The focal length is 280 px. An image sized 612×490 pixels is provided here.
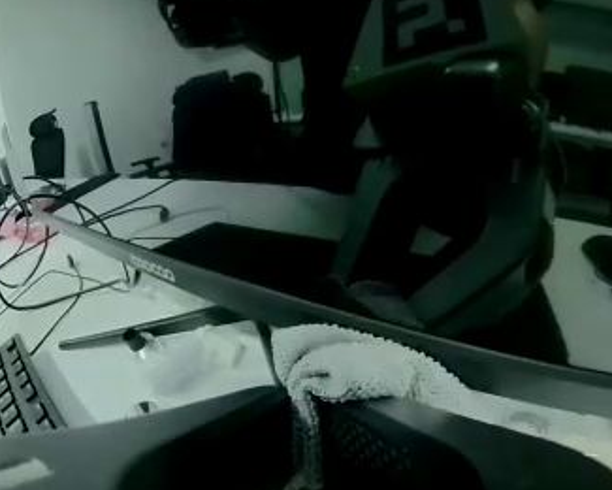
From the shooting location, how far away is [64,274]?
37.1 centimetres

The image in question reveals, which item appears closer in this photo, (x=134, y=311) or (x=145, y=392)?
(x=145, y=392)

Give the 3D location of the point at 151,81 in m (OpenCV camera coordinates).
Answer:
(-1.856, -1.962, 2.914)

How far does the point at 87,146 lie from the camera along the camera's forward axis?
97.33 inches

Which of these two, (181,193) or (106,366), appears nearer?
(106,366)

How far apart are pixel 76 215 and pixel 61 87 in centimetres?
268.7

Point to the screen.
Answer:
(462, 155)

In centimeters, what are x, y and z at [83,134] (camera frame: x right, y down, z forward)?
(-229.7, -114.5, 240.5)

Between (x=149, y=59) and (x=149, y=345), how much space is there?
12.638ft

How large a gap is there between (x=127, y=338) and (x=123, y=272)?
178mm

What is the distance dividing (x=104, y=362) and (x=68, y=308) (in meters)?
0.143

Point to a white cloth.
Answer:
(358, 366)

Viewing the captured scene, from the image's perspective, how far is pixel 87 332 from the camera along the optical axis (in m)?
0.259

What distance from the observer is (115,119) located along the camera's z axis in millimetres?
2685

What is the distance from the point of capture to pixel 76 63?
2.102 meters

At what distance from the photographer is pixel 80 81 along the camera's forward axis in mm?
2196

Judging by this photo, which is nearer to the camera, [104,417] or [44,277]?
[104,417]

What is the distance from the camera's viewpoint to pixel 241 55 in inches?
108.11

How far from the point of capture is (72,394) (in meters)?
0.193
